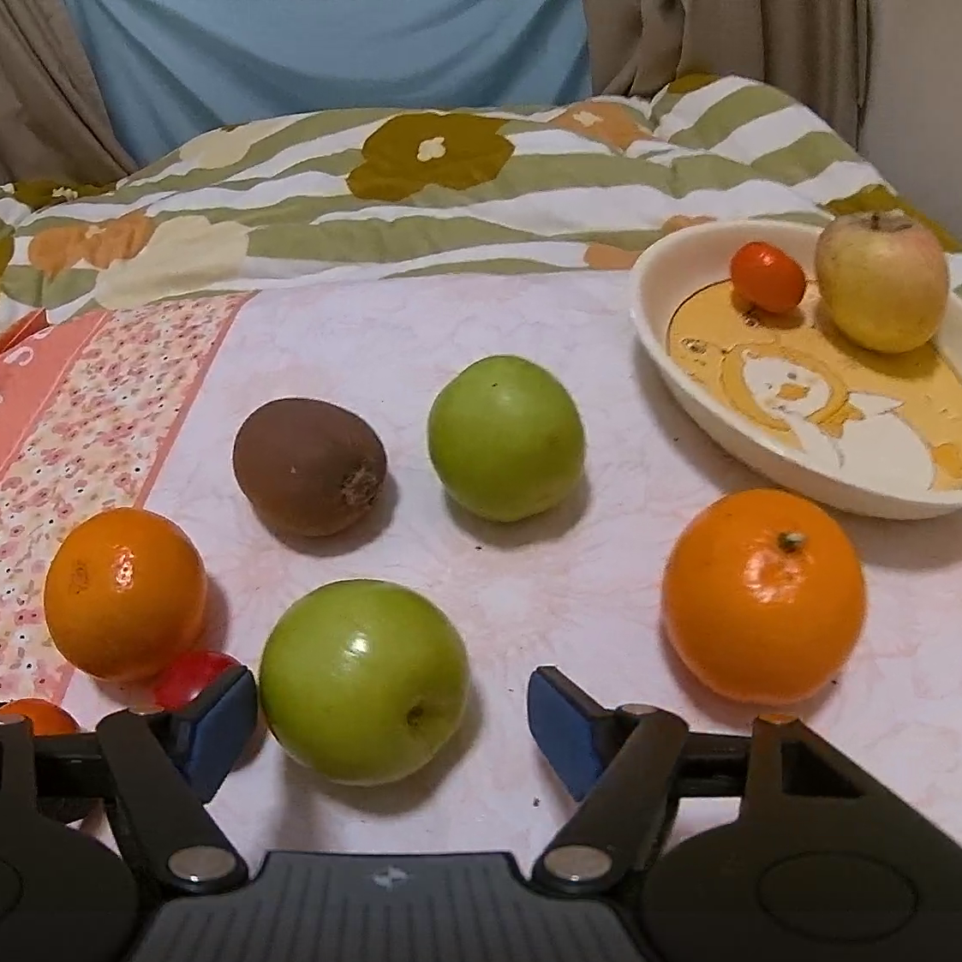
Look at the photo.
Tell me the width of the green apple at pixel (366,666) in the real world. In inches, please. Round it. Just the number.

2

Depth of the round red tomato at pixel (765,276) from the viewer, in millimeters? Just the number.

240

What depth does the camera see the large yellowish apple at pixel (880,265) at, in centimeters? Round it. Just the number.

19

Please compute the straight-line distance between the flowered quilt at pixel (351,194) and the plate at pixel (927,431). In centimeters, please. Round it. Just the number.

82

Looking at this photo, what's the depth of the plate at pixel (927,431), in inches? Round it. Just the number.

8

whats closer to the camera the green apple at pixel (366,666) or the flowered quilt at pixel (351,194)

green apple

